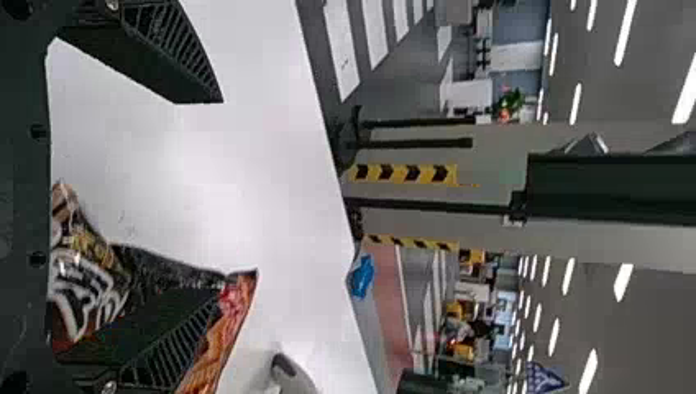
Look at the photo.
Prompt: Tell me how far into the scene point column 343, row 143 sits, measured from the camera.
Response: 8.3 feet

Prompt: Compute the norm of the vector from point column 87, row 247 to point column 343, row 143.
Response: 7.5 feet

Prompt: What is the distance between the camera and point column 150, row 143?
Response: 1.1 feet

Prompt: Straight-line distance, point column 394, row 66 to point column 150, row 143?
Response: 12.3 feet

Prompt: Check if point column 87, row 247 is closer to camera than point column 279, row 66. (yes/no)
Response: yes

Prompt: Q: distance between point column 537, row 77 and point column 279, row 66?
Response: 49.4 feet

